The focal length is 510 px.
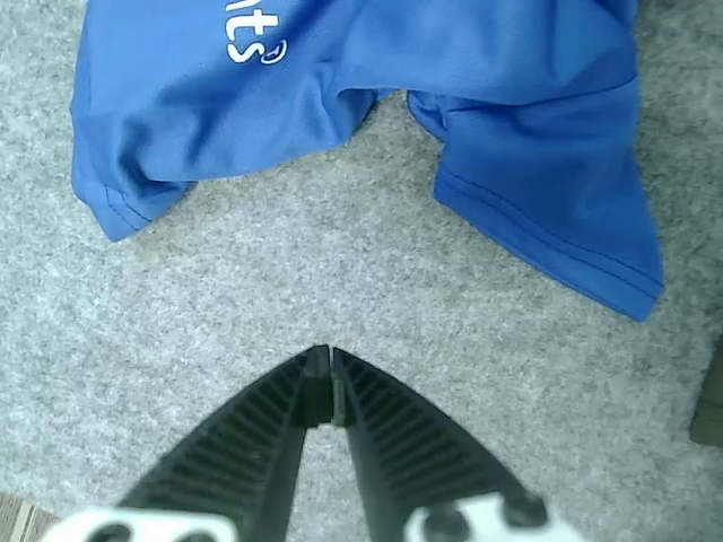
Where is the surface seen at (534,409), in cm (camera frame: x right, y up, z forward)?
(7.8, -6.1, 22.7)

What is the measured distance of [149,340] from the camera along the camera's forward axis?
23.7 cm

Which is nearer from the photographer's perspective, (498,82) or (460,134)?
(498,82)

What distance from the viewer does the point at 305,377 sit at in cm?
11.8

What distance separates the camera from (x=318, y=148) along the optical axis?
0.202 m

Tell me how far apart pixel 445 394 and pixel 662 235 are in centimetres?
11.2

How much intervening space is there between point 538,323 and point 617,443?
0.217ft

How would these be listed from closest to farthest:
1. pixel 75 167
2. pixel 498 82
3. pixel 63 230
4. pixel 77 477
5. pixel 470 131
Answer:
pixel 498 82, pixel 470 131, pixel 75 167, pixel 63 230, pixel 77 477

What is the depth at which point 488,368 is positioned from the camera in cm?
22.6

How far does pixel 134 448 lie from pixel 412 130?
200 millimetres

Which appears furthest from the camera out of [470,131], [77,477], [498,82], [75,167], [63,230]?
[77,477]

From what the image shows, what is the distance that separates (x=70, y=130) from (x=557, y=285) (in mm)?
218

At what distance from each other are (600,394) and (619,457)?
0.031 meters

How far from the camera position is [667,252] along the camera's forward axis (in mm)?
209

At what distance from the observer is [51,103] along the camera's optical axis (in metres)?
0.217

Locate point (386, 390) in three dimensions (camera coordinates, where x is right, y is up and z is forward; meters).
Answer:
(0.006, -0.026, 0.114)

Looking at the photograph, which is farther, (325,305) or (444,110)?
(325,305)

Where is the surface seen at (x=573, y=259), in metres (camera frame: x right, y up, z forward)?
(0.085, 0.005, 0.204)

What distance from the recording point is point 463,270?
0.218 meters

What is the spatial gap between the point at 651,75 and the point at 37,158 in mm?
255

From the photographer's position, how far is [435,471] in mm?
88

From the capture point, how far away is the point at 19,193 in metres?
0.227

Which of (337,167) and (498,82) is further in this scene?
(337,167)
